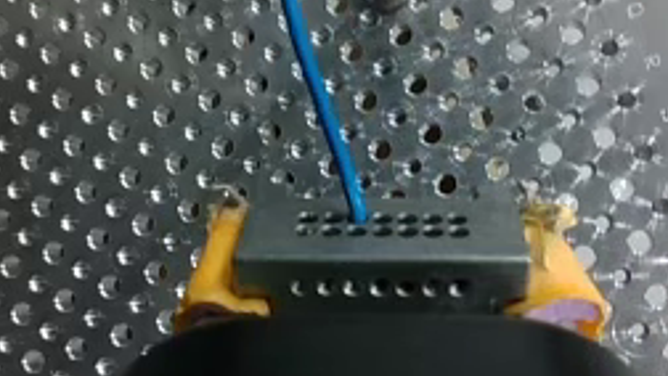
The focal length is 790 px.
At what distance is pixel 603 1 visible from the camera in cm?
28.5

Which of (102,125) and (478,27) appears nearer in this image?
(478,27)

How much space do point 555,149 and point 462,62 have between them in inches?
1.89

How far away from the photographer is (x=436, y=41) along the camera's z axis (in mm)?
299

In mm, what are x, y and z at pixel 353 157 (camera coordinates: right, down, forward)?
(8, -12, 304)

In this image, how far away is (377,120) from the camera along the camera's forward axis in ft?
0.991

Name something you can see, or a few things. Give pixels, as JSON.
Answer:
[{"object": "dark connector", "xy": [377, 282]}]

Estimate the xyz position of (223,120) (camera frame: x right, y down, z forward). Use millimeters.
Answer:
(-43, -27, 317)

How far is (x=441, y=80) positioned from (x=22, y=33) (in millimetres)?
178

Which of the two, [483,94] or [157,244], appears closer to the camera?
[483,94]

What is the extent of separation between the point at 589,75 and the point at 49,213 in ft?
0.729

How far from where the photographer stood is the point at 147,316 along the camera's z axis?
0.319 metres

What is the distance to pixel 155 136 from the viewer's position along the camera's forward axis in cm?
32.3

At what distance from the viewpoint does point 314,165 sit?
307 mm

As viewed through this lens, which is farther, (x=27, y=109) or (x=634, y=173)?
(x=27, y=109)

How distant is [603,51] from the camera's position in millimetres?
285

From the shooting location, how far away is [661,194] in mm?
276

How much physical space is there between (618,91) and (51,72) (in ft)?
0.741
